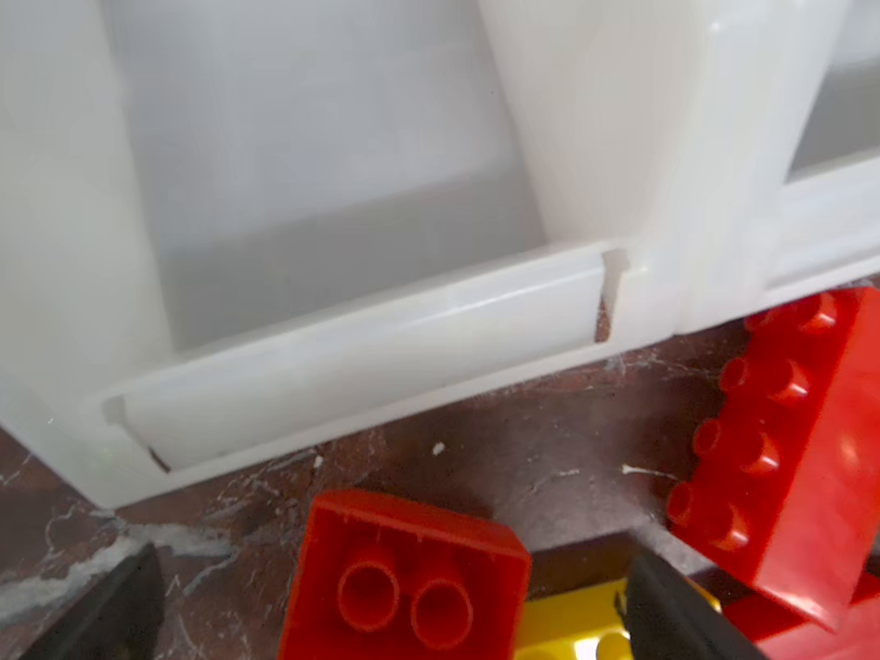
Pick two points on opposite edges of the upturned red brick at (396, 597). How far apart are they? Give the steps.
Real size: about 4.8 cm
Edge pixels: (296, 573), (517, 628)
Apparent size = sqrt((517 - 296)^2 + (628 - 573)^2) = 228 px
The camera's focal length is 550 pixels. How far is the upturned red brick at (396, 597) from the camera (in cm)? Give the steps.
Distance from the camera = focal length * real size / apparent size = 550 * 4.8 / 228 = 11.6 cm
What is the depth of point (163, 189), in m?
0.142
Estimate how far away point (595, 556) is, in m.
0.139
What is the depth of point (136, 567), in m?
0.088
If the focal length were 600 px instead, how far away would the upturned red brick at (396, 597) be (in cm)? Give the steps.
Distance from the camera = focal length * real size / apparent size = 600 * 4.8 / 228 = 12.6 cm
